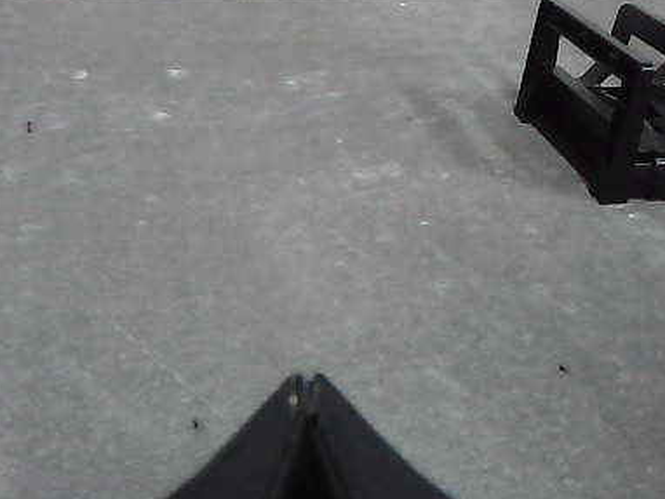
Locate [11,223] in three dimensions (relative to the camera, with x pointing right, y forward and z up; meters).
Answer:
(-0.152, 0.371, 0.012)

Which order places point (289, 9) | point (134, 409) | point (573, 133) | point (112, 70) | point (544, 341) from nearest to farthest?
point (134, 409)
point (544, 341)
point (573, 133)
point (112, 70)
point (289, 9)

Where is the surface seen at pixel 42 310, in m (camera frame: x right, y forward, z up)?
(-0.119, 0.321, -0.025)

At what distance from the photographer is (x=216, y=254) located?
1.193 ft

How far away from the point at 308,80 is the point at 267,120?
74mm

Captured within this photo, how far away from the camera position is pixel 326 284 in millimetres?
353

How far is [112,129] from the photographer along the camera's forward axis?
461 mm

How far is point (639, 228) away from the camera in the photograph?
0.414 meters

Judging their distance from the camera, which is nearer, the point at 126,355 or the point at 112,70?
the point at 126,355

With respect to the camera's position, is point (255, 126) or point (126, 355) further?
point (255, 126)

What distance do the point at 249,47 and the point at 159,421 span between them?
381 millimetres

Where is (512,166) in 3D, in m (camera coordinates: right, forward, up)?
(0.104, 0.463, 0.049)

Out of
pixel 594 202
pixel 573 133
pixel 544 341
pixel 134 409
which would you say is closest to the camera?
pixel 134 409

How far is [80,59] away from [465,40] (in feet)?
0.981

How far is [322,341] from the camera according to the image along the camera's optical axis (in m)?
0.320

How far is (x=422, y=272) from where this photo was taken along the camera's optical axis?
36.7 centimetres

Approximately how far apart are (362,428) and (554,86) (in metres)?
0.421

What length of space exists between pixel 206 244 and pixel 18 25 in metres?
0.334

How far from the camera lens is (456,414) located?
29.3cm

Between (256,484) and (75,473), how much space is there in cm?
18.6

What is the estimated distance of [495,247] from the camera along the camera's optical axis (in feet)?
1.276

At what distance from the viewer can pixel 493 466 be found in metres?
0.274

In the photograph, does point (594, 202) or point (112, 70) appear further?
point (112, 70)
